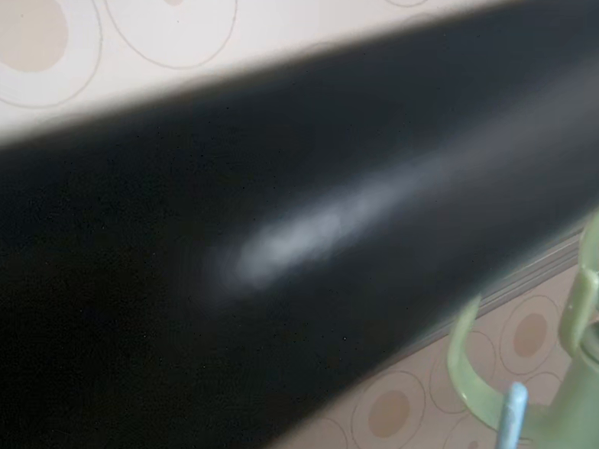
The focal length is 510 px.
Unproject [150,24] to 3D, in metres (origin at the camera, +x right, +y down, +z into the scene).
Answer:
(-0.116, -0.144, 0.425)

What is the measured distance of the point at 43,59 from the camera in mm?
398

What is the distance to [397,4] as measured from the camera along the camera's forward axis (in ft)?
1.670

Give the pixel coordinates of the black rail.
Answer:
(136, 275)

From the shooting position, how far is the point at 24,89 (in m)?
0.395

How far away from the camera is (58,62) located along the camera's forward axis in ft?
1.321

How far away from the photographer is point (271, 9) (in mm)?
462

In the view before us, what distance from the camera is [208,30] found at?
0.442 meters

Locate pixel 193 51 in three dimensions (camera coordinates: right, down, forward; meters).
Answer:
(-0.086, -0.129, 0.440)

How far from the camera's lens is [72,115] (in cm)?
41.0

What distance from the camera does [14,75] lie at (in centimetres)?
39.2
